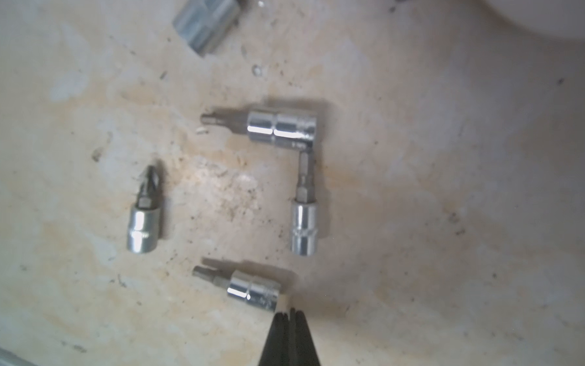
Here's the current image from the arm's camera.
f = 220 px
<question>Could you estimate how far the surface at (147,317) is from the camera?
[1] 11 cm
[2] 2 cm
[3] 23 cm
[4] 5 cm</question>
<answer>1</answer>
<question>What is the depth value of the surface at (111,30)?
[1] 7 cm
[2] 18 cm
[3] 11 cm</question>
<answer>1</answer>
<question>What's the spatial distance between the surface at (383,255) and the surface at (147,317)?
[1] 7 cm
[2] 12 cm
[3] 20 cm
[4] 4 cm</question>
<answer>2</answer>
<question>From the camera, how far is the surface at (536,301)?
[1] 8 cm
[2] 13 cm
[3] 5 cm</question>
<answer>1</answer>
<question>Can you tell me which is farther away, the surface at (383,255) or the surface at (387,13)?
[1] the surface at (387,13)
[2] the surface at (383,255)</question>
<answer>2</answer>
